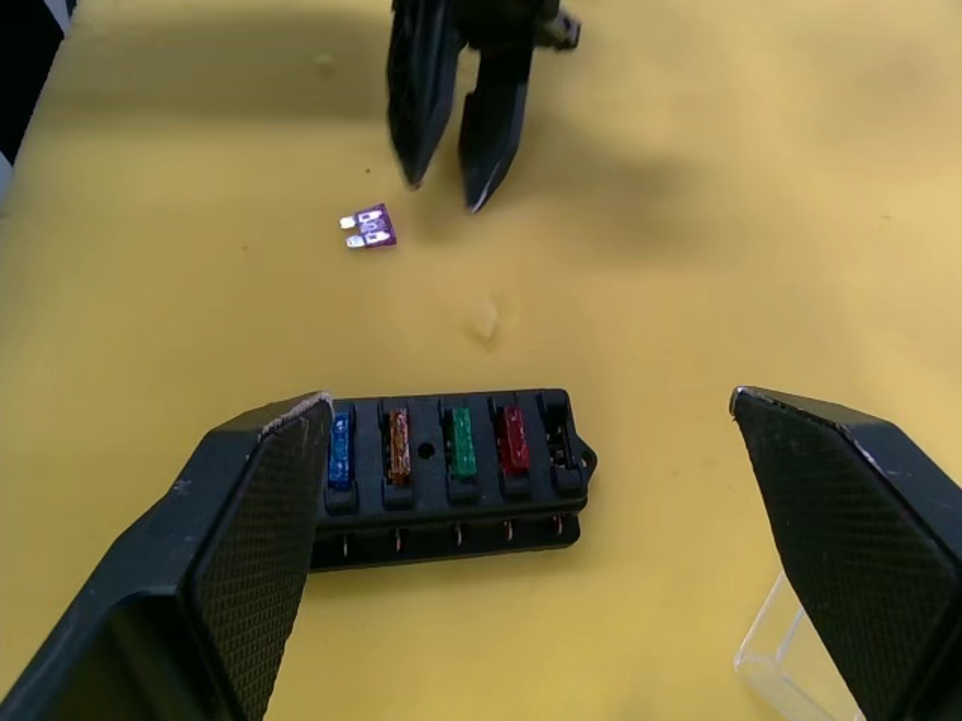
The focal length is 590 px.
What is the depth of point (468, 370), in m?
0.204
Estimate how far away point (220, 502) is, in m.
0.064
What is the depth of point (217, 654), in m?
0.061
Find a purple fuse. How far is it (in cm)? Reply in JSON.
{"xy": [372, 221], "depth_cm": 22.7}
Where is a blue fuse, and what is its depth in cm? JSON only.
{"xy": [338, 466], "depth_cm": 16.3}
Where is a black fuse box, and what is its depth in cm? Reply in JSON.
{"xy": [475, 473], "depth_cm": 16.4}
